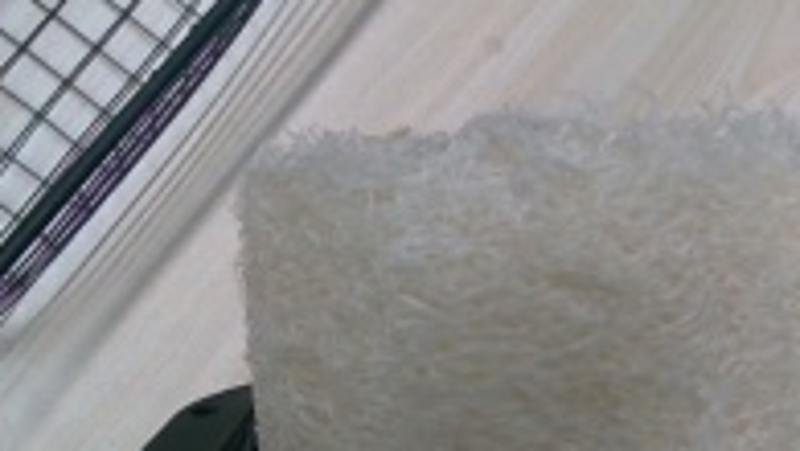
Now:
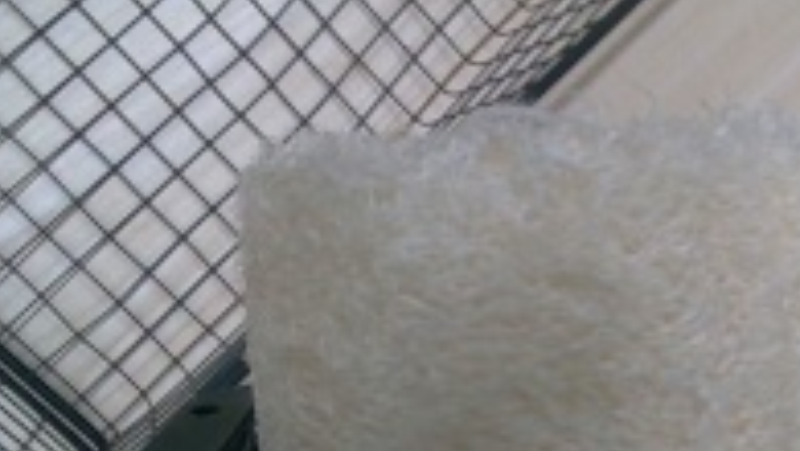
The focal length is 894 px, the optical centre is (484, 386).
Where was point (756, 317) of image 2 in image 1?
moved
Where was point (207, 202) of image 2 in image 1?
[60, 75]
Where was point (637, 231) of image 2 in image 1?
moved
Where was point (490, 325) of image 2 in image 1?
moved
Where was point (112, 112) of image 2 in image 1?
out of view
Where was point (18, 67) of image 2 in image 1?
out of view
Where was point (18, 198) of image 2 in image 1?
out of view
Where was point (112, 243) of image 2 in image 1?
out of view
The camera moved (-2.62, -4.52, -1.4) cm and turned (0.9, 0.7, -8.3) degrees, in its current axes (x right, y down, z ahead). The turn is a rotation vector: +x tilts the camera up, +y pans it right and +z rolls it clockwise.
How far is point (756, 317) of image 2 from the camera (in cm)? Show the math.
Same point in image 1: it moved, so can't triangulate
Depth ≈ 7.1 cm
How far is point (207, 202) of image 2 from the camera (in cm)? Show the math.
Same point in image 1: (60, 75)
Lens distortion: small
Corrected for the turn = (60, 75) rotated by (-0.9, -0.7, 8.3) degrees = (98, 30)
Parallax in y = 30 - 202 = -172 px
Pixels from centre = 30 - 386 = -356 px
Depth = (focal length · move down - pixels from centre · move ahead) / parallax = (894 · (-4.52) - (-356) · (-1.4)) / (-172) = (-4040.88 - 498.4) / (-172) = -4539.28 / (-172) = 26.4 cm
